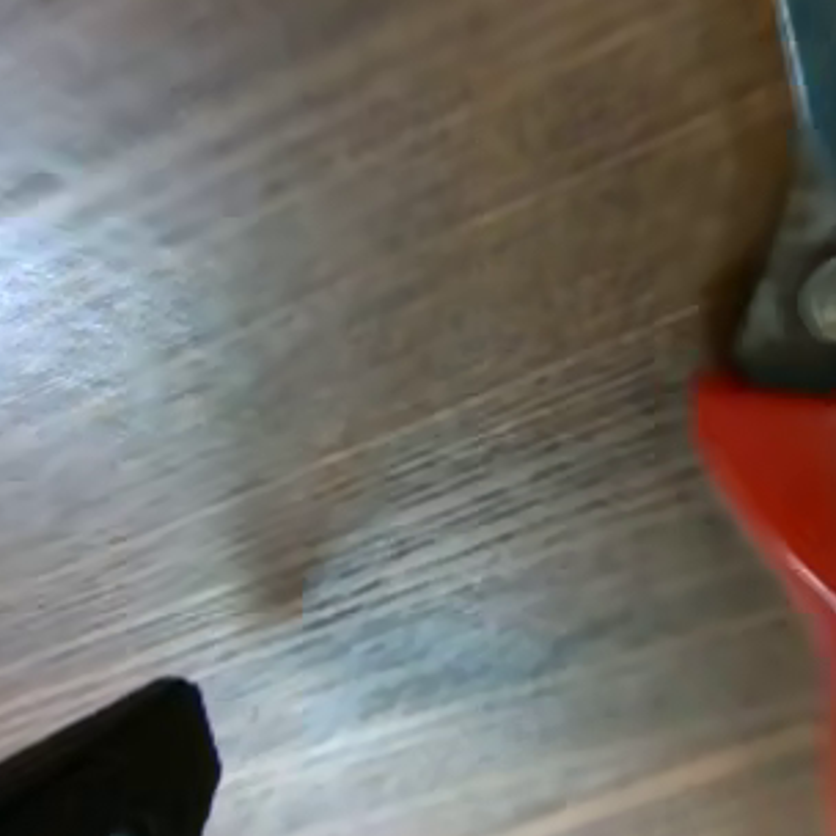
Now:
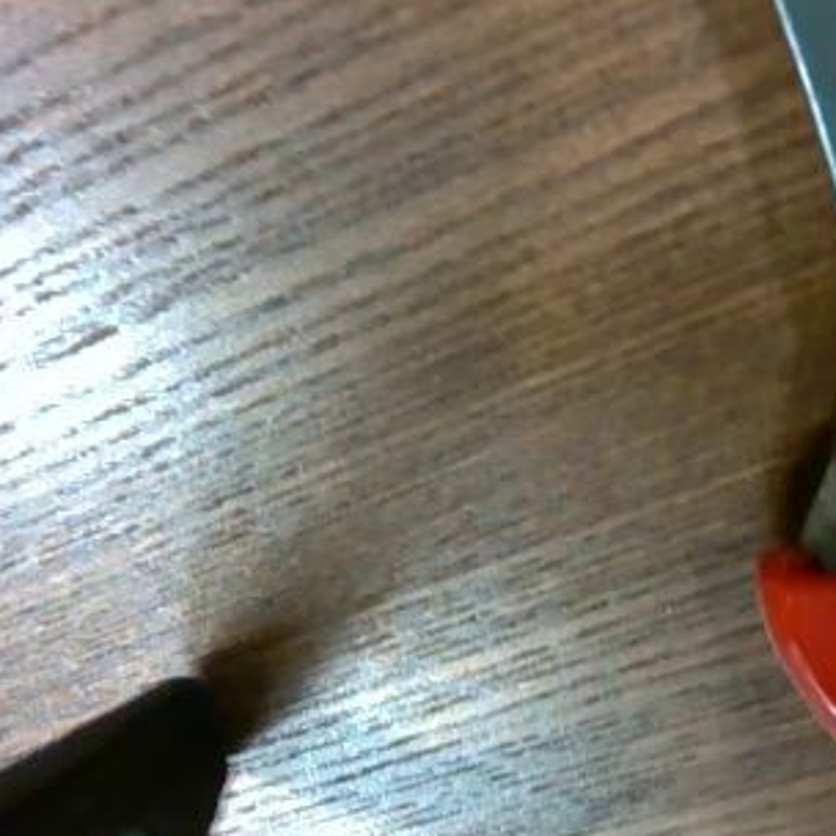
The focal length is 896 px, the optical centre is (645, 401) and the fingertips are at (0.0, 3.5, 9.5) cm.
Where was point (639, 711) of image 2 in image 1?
[597, 550]
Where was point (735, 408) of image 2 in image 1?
[677, 246]
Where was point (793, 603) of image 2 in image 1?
[724, 418]
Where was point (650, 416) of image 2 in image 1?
[594, 257]
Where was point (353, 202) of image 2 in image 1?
[287, 37]
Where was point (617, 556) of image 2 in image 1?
[568, 398]
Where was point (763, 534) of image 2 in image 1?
[700, 360]
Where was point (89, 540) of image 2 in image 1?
[48, 393]
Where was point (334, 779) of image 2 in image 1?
[308, 625]
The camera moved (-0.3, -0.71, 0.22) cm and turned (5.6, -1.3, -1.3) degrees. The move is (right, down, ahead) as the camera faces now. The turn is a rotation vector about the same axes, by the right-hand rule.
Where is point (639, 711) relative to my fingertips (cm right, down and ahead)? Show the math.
In image 1: (597, 550)
Lens distortion: small
With the camera's turn undone = (597, 550) rotated by (-5.6, 1.3, 1.3) degrees = (612, 641)
Shift in y = 641 - 711 = -70 px
Pixels from centre = 641 - 401 = 240 px
Depth = (focal length * move down - pixels from centre * move ahead) / shift = (896 * (-0.71) - 240 * 0.22) / (-70) = (-636.16 - 52.8) / (-70) = -688.96 / (-70) = 9.8 cm
Right of the camera = (x - centre x) * depth / focal length = (639 - 645) * 9.8 / 896 = -0.1 cm
Down from the camera = (y - centre y) * depth / focal length = (711 - 401) * 9.8 / 896 = 3.4 cm
From the fingertips = (right, down, depth) - fingertips = (-0.1, 3.4, 9.8) - (0.0, 3.5, 9.5) = (-0.1, -0.1, 0.3) cm
Between the fingers? yes
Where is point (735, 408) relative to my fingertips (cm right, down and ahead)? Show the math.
In image 1: (677, 246)
Lens distortion: small
With the camera's turn undone = (677, 246) rotated by (-5.6, 1.3, 1.3) degrees = (699, 336)
Shift in y = 336 - 408 = -72 px
Pixels from centre = 336 - 401 = -65 px
Depth = (focal length * move down - pixels from centre * move ahead) / shift = (896 * (-0.71) - (-65) * 0.22) / (-72) = (-636.16 - (-14.3)) / (-72) = -621.86 / (-72) = 8.6 cm
Right of the camera = (x - centre x) * depth / focal length = (735 - 645) * 8.6 / 896 = 0.9 cm
Down from the camera = (y - centre y) * depth / focal length = (408 - 401) * 8.6 / 896 = 0.1 cm
From the fingertips = (right, down, depth) - fingertips = (0.9, 0.1, 8.6) - (0.0, 3.5, 9.5) = (0.9, -3.4, -0.9) cm
Between the fingers? no
